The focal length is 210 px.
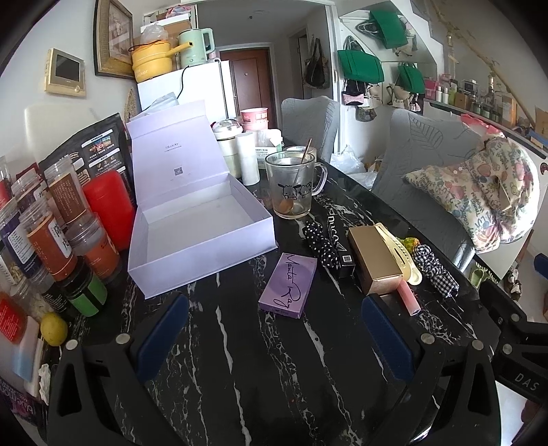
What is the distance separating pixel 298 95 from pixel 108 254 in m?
3.341

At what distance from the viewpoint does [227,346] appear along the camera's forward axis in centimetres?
20.8

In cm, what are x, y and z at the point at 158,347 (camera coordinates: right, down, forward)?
(-4.8, 4.8, 6.9)

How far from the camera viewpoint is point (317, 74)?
1754 mm

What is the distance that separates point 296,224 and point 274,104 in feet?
12.746

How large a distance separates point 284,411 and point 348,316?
5.19 inches

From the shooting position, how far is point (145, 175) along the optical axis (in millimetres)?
414

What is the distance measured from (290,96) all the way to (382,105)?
167.0 centimetres

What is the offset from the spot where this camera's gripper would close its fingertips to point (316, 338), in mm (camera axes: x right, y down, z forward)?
(48, 82, 78)

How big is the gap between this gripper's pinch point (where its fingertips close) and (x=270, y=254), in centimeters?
19.2

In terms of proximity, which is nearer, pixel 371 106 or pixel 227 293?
pixel 227 293

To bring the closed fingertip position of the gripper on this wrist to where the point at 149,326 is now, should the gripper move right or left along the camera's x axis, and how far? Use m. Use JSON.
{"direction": "left", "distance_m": 0.051}

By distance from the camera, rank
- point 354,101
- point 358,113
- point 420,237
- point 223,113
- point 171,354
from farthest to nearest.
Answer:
point 358,113, point 354,101, point 223,113, point 420,237, point 171,354

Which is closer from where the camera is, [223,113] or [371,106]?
[223,113]

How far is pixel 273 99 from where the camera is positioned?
11.129 feet

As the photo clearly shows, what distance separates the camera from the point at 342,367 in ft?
0.576

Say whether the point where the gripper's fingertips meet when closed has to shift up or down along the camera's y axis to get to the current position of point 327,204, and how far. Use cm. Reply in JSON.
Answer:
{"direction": "up", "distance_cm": 9.1}

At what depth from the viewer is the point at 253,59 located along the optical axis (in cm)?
288.3

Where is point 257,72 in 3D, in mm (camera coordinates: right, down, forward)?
(-292, -2942, 3068)

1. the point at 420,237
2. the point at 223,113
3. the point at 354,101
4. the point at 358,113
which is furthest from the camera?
the point at 358,113

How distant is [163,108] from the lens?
21.87 inches

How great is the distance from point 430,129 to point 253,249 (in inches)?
23.23

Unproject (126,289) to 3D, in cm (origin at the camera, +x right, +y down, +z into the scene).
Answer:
(-24.4, 9.4, 27.9)

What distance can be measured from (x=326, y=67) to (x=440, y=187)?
6.824 feet

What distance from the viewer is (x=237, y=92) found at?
3.225 meters

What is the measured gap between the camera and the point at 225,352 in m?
0.202

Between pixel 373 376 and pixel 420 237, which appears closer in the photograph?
pixel 373 376
